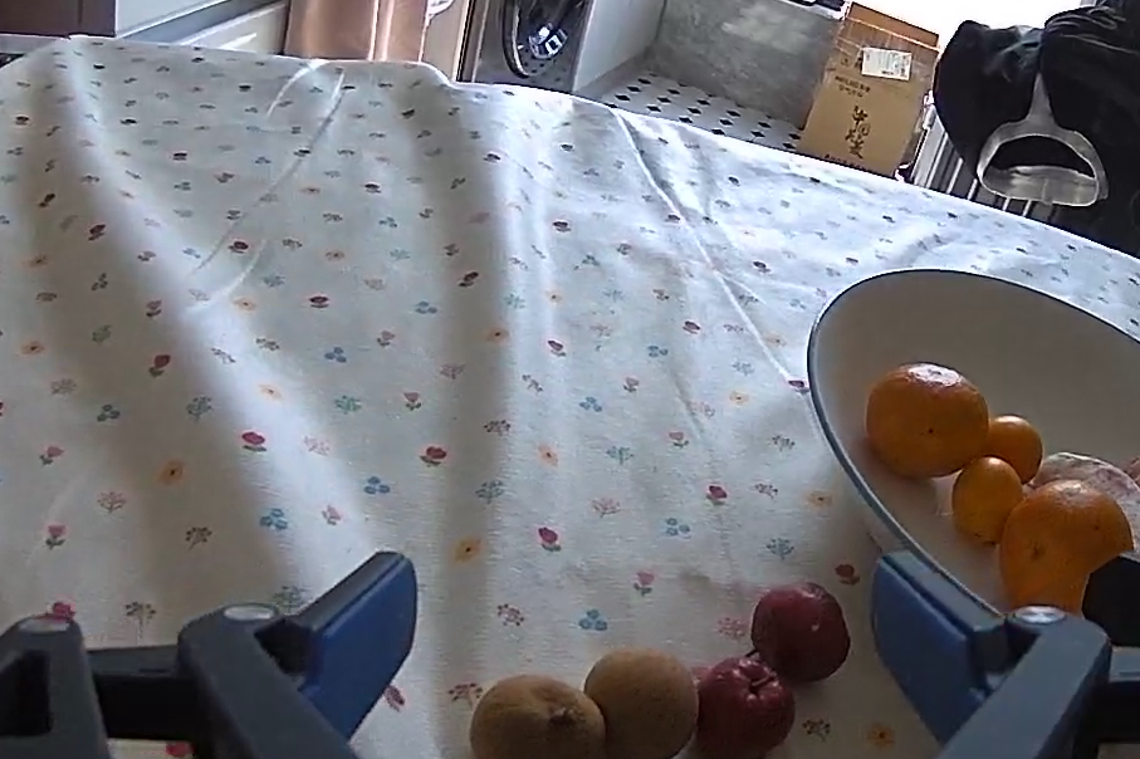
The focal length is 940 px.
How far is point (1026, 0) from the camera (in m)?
2.513
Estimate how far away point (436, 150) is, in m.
0.414
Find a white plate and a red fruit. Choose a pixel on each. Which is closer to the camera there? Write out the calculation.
White plate: pixel (1046, 361), depth: about 35.7 cm
Red fruit: pixel (794, 627), depth: about 22.0 cm
Depths: 22.0 < 35.7
Closer to the camera: red fruit
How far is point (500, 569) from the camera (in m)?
0.231
